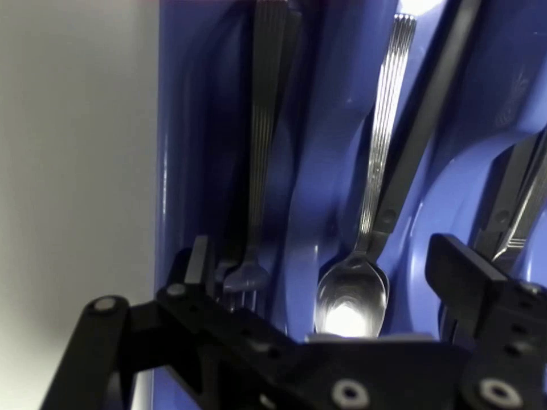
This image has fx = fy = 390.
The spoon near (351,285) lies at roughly 0.22m from the camera.
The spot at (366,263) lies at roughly 0.22m from the camera.
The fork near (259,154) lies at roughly 0.19m from the camera.
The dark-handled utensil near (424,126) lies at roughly 0.20m from the camera.
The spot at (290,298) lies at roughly 0.22m from the camera.
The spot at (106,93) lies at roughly 0.18m from the camera.
